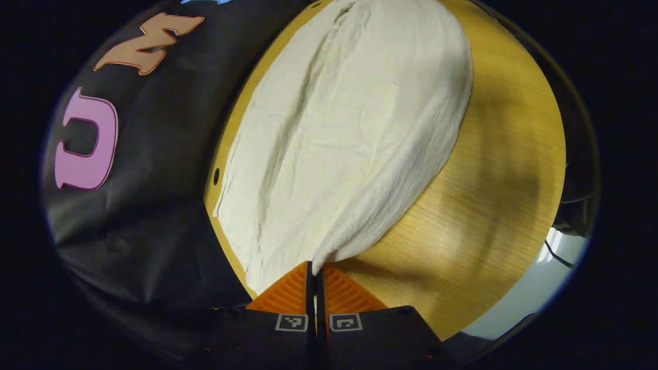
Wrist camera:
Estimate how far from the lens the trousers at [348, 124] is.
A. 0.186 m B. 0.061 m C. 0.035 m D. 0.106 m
A
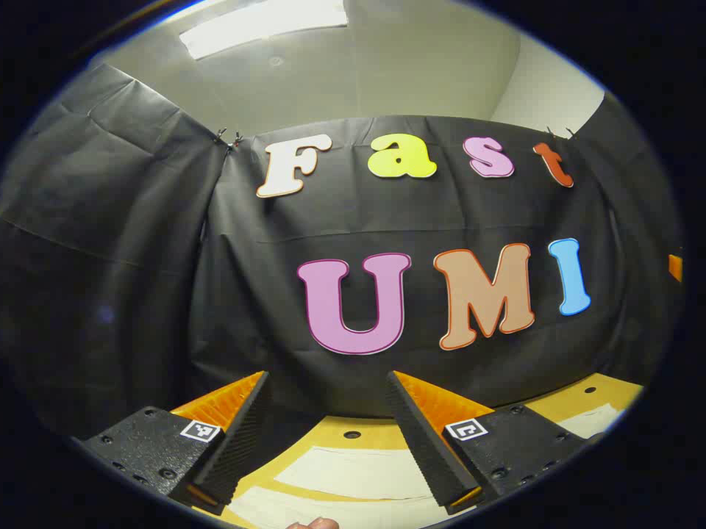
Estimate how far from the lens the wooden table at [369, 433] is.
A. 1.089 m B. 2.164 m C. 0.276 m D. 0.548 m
D
